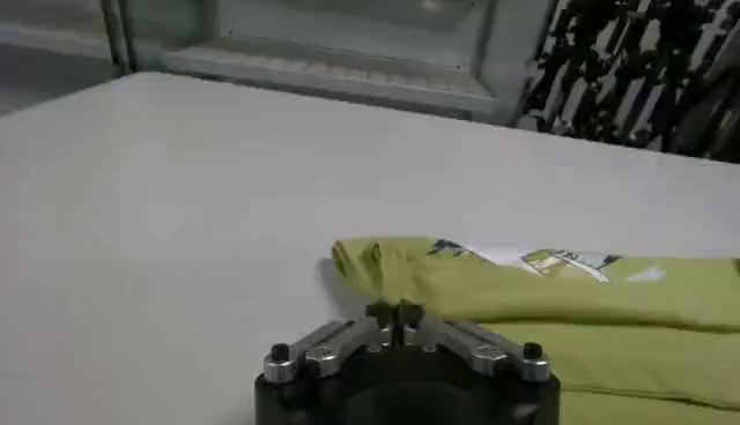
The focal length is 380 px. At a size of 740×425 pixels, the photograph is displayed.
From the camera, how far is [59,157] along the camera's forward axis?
1.123 feet

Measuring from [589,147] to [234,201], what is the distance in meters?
0.527

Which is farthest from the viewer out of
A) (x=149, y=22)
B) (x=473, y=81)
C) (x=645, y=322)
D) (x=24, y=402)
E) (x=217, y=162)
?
(x=473, y=81)

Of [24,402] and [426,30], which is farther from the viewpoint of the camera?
[426,30]

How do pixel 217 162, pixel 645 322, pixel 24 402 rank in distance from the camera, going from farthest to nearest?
pixel 217 162, pixel 645 322, pixel 24 402

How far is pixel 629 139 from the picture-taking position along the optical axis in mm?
1269

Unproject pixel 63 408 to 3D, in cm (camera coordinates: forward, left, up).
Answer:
(16.5, 13.4, -8.3)

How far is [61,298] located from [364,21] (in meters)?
1.288

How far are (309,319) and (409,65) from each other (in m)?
1.234

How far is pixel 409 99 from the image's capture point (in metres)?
1.027

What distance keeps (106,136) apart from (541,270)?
430 millimetres

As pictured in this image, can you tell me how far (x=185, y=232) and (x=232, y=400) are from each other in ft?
0.472

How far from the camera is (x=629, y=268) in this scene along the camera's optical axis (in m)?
0.302

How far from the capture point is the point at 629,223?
39.5cm

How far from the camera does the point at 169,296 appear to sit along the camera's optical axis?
22.7cm

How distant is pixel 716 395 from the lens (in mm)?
207

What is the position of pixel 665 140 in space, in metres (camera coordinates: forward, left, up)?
(1.319, -1.026, 0.268)

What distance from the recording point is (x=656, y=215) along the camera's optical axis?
16.51 inches

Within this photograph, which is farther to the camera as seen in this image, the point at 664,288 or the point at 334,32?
the point at 334,32

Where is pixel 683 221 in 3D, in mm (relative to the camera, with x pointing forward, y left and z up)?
(415, -343, -4)

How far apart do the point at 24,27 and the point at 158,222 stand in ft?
3.890

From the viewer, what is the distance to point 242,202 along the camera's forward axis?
0.324 metres

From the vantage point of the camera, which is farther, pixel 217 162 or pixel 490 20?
pixel 490 20
